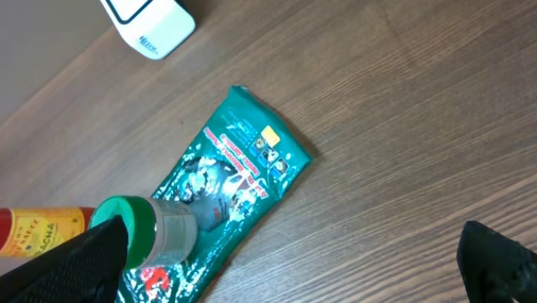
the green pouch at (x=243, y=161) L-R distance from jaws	left 5.2 cm
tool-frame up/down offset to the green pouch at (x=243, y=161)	down 12.3 cm
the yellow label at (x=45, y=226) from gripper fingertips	38.2 cm
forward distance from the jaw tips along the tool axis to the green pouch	22.9 cm
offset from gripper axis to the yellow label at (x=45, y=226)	left 26.3 cm, down 18.9 cm
